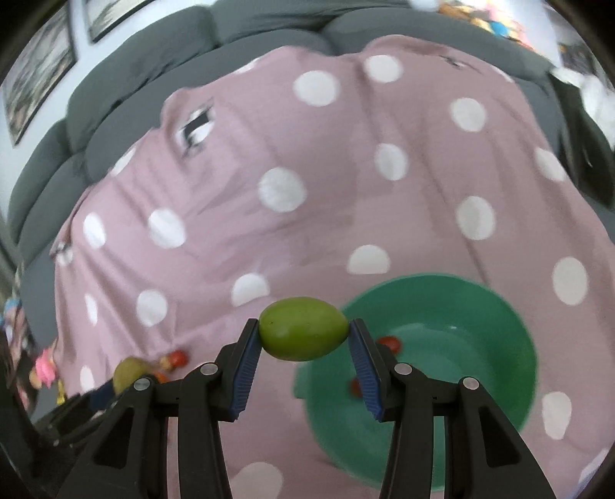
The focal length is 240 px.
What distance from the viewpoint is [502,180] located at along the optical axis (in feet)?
0.830

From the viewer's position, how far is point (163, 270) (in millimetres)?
359

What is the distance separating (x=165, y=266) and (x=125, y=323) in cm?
13.5

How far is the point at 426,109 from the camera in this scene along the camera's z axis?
299 mm

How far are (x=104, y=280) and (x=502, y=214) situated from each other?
0.691 metres

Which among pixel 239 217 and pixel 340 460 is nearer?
pixel 340 460

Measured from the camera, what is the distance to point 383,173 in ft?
1.178

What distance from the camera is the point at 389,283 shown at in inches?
8.84

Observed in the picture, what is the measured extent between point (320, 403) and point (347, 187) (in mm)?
304

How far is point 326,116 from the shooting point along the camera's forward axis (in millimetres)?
299

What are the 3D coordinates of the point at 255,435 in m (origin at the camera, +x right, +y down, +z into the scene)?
(-0.058, 0.195, 0.212)

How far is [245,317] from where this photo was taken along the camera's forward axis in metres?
0.333

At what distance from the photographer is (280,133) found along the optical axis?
11.80 inches

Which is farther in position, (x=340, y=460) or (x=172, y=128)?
(x=172, y=128)

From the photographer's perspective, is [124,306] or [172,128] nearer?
[172,128]

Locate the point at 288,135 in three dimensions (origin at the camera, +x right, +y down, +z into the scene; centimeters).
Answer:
(-2.6, -18.1, 30.2)

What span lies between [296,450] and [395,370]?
7.62 inches
